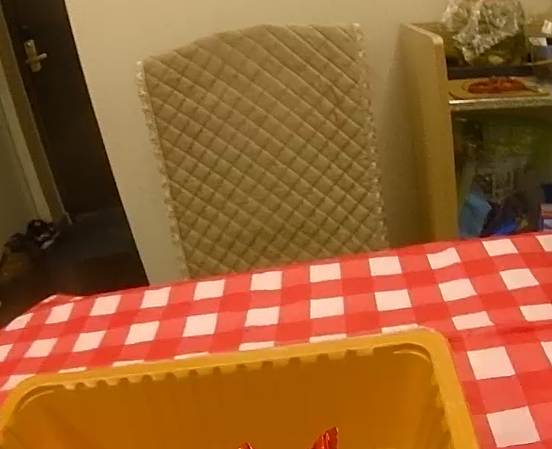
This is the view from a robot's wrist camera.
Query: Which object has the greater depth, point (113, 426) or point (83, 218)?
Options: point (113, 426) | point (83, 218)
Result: point (83, 218)
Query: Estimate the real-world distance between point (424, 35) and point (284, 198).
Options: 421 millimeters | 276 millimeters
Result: 421 millimeters
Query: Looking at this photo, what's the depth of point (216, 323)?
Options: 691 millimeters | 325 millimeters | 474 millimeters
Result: 474 millimeters
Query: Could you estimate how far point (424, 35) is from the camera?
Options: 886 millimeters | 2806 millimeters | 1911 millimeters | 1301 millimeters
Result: 886 millimeters
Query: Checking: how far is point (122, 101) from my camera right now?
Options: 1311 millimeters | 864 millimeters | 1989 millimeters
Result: 1311 millimeters
